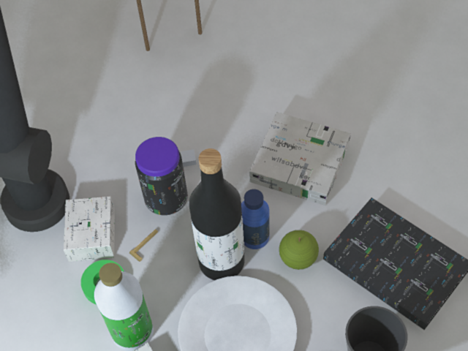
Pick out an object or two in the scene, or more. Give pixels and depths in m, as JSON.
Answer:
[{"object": "book", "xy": [397, 262], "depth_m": 1.275}, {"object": "jar", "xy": [161, 175], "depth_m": 1.263}]

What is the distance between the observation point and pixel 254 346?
4.035 ft

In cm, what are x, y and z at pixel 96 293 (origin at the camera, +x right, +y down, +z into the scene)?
(-19.3, 16.6, 112.5)

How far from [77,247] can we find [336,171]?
0.451 m

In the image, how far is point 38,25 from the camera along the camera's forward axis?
5.312 ft

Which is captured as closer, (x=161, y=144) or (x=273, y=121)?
(x=161, y=144)

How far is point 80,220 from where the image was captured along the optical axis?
1319 millimetres

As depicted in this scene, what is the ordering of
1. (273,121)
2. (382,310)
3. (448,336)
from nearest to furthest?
(382,310), (448,336), (273,121)

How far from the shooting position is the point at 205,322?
1253 millimetres

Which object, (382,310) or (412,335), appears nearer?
(382,310)

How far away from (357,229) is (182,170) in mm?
301

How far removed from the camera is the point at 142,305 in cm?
115.1

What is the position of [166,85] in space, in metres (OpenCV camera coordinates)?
(-0.128, -0.171, 1.522)

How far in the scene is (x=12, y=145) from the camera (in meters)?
1.201

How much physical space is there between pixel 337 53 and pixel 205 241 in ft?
1.795

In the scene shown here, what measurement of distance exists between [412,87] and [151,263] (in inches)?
23.19

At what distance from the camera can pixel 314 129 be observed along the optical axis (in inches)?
55.46

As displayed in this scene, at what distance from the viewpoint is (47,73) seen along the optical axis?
5.082ft
